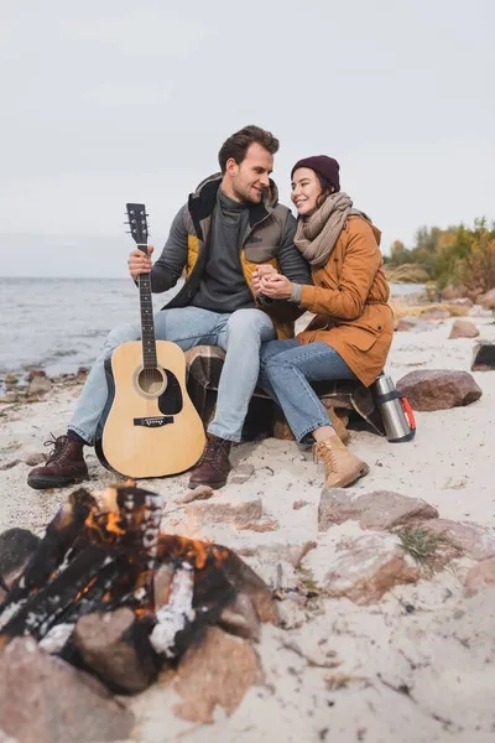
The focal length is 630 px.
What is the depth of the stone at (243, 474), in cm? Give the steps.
Edge pixels: (230, 473), (254, 473)
Actual size ≈ 13.7 cm
Apparent size = 254 − 230 = 24 px
Depth = focal length × actual size / apparent size = 630 × 13.7 / 24 = 359.6 cm
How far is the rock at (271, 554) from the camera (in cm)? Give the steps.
Edge pixels: (237, 551), (316, 545)
Actual size ≈ 30.1 cm
Apparent size = √((316 − 237)² + (551 − 545)²) = 79 px
Depth = focal length × actual size / apparent size = 630 × 30.1 / 79 = 240.0 cm
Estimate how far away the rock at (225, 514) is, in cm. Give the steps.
Edge pixels: (187, 513), (263, 511)
Actual size ≈ 33.6 cm
Apparent size = √((263 − 187)² + (513 − 511)²) = 76 px
Depth = focal length × actual size / apparent size = 630 × 33.6 / 76 = 278.5 cm
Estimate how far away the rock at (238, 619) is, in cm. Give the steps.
Edge pixels: (238, 592), (238, 636)
Actual size ≈ 13.6 cm
Apparent size = 636 − 592 = 44 px
Depth = focal length × actual size / apparent size = 630 × 13.6 / 44 = 194.7 cm
